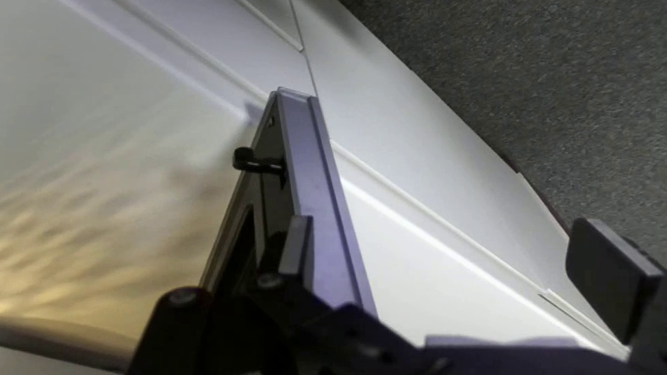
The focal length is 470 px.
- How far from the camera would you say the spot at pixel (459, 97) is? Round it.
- About 145cm.
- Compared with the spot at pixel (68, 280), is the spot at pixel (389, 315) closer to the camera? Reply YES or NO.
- NO
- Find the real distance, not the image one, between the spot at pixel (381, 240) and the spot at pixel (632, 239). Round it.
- About 221cm.
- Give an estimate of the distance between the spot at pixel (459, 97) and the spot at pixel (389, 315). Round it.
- Close to 108cm.
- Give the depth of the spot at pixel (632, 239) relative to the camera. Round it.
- Looks like 217cm.
